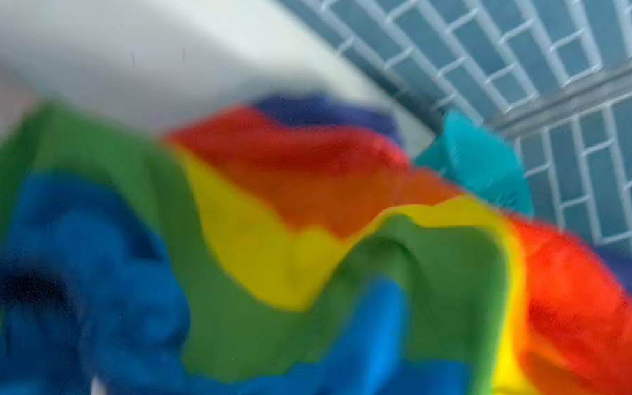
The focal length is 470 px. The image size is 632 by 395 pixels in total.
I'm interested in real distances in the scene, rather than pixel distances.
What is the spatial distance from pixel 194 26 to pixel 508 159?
43.4 cm

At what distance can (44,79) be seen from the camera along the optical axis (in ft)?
0.90

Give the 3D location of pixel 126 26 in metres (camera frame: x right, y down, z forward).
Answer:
(-0.120, -0.096, 0.331)

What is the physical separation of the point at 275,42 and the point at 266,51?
2.0 centimetres

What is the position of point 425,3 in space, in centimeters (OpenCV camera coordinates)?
(11.9, -18.5, 54.9)

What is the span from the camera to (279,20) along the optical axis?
47.3cm

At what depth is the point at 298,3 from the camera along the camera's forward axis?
509mm

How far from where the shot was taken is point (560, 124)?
70.6 cm

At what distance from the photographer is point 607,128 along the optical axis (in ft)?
2.19

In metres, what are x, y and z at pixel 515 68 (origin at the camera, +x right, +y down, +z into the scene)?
(0.270, -0.152, 0.663)

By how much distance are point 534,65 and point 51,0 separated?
0.57 m

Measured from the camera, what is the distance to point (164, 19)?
36.0cm

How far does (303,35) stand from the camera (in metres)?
0.50

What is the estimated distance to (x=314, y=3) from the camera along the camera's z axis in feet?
1.75

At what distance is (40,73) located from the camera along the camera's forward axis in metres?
0.28
